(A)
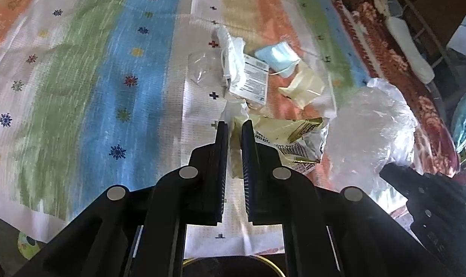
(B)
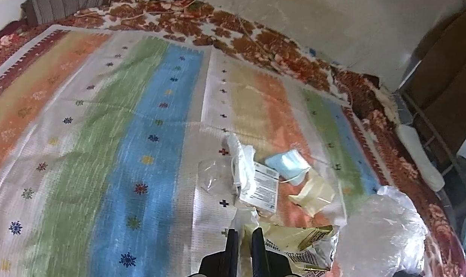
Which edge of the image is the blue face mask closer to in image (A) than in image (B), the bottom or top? top
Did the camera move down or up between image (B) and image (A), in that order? down
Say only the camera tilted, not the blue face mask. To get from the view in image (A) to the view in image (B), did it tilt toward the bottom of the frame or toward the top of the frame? toward the top of the frame
